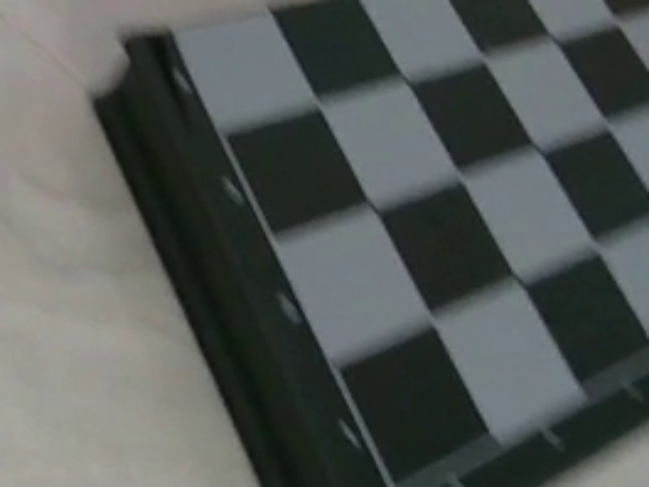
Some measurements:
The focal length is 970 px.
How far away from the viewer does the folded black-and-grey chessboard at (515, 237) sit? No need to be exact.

345 millimeters

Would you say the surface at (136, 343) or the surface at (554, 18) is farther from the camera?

The surface at (554, 18)

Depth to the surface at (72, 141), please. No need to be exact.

326 millimeters

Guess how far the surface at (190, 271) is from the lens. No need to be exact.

319 millimeters

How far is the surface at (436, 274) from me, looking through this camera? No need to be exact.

324 millimeters

